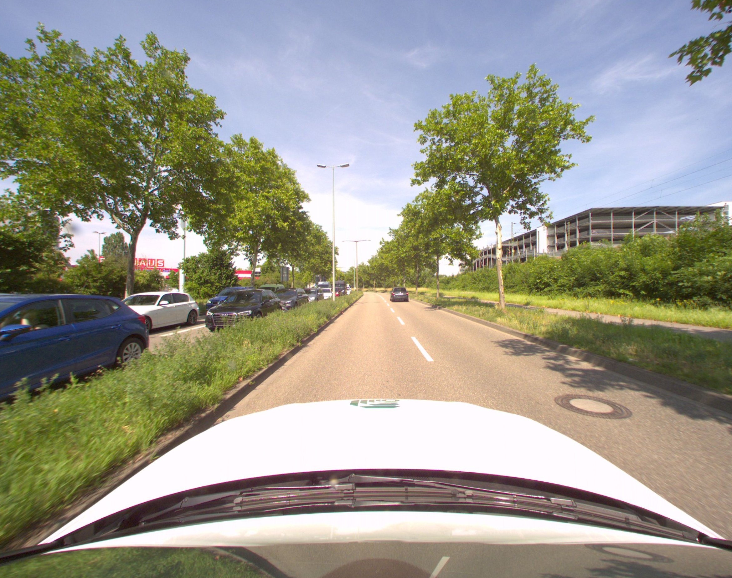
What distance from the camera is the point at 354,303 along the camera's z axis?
93.9ft

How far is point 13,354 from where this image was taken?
149 inches

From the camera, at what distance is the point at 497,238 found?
14.7 metres

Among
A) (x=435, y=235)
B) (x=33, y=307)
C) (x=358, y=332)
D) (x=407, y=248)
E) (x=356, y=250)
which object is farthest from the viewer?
(x=356, y=250)

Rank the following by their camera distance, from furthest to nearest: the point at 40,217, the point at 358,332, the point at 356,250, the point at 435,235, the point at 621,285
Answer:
the point at 356,250 → the point at 435,235 → the point at 621,285 → the point at 40,217 → the point at 358,332

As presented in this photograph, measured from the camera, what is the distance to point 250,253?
90.9 ft

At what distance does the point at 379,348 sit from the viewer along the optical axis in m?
7.67

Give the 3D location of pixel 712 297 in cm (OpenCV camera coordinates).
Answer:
(1672, 42, 1440)

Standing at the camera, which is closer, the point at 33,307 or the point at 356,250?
the point at 33,307

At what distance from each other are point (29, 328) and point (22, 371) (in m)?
0.55

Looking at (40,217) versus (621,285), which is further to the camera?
(621,285)

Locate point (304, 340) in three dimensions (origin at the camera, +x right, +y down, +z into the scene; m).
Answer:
(-1.67, 1.37, 8.27)

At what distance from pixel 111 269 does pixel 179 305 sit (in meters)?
14.7

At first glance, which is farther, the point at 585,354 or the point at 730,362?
the point at 585,354

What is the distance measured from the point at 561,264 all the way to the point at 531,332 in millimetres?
26966

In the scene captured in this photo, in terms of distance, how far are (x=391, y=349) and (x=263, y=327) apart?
10.1 ft

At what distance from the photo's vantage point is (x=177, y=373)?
10.9ft

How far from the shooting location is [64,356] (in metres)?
4.38

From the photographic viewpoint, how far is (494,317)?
11.7 m

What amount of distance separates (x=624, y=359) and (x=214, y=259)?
126ft

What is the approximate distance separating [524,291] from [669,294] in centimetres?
1704

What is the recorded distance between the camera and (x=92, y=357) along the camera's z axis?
4834 millimetres

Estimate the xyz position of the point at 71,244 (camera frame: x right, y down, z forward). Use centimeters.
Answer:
(-1535, -231, 1605)
